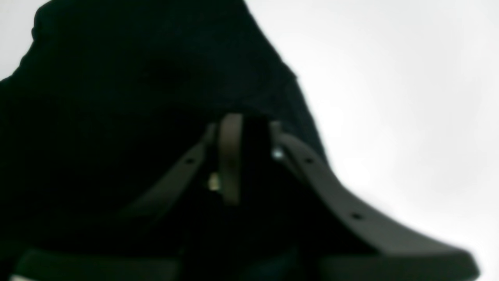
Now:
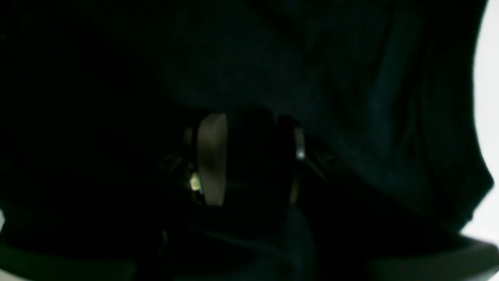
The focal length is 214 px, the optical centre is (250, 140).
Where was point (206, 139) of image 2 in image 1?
moved
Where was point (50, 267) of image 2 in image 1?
on the gripper
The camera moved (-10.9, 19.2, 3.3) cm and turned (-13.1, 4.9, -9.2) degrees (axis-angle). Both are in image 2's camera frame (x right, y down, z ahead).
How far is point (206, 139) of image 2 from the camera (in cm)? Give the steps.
Same point in image 1: it moved, so can't triangulate
Depth by eye ≈ 9.0 cm
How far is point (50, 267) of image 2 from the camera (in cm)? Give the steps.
Same point in image 1: it moves with the camera, so can't triangulate
Depth by eye ≈ 3.8 cm
